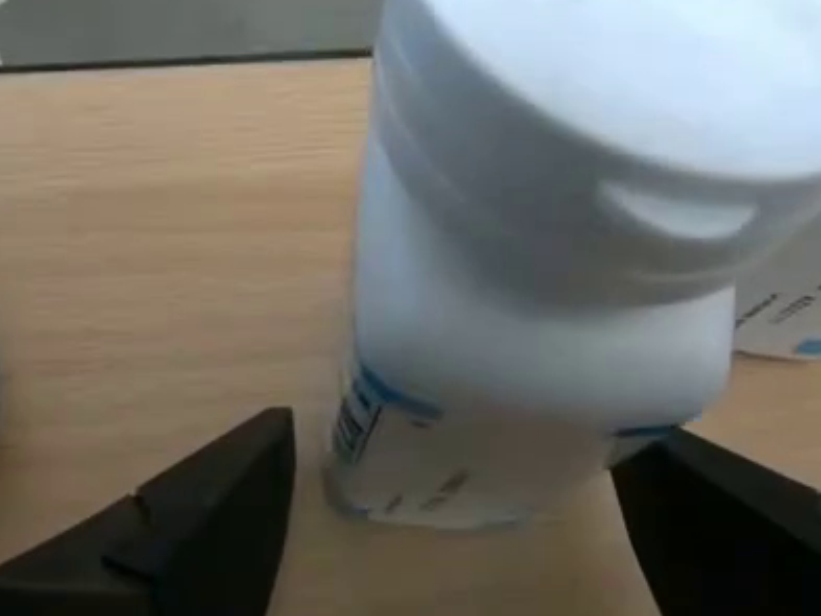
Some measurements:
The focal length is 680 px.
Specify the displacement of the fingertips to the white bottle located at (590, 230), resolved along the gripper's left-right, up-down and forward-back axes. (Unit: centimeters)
right by 0.3 cm, up by 4.4 cm, back by 4.8 cm

